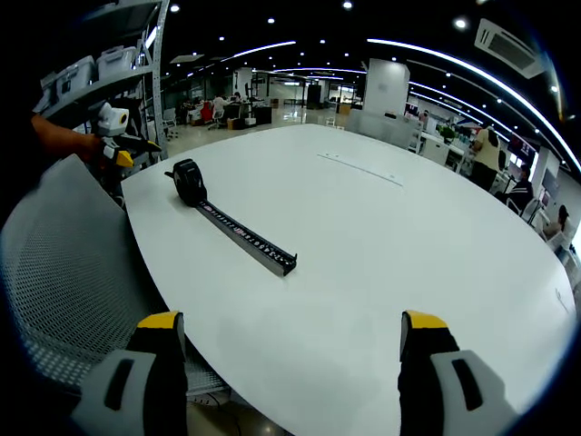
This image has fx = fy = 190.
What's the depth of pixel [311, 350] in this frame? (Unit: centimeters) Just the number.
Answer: 16.6
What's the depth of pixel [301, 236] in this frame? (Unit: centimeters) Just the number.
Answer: 30.1
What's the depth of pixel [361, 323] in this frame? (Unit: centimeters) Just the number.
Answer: 18.9
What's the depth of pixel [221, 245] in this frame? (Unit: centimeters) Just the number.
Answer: 27.3
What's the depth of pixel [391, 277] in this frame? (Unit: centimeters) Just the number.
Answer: 24.2
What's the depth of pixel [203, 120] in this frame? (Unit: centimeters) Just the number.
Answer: 425.4
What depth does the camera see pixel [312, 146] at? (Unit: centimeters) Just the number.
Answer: 70.7
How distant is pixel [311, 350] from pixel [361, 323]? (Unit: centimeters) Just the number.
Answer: 6.6
